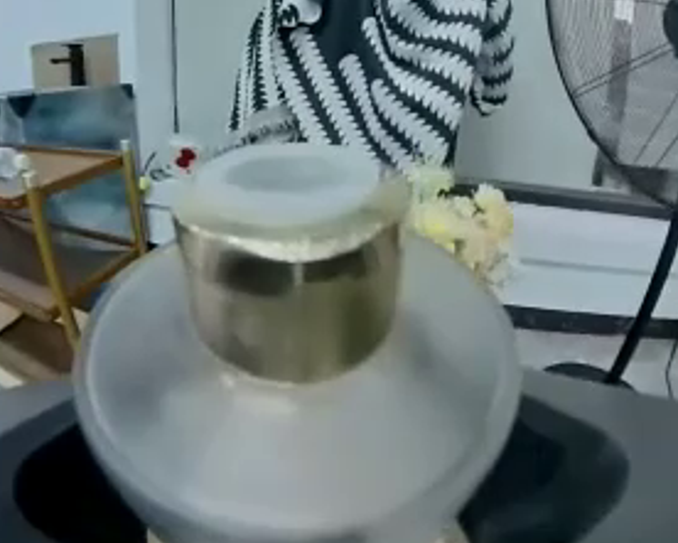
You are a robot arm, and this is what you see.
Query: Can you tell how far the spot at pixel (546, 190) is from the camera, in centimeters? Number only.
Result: 132.2
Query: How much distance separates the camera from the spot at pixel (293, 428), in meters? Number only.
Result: 0.075
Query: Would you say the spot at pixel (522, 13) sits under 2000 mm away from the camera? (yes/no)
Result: yes
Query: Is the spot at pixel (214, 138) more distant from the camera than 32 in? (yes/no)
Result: yes
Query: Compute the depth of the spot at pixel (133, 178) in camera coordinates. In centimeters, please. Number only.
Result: 65.2
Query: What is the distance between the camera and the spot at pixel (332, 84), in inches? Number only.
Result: 26.4
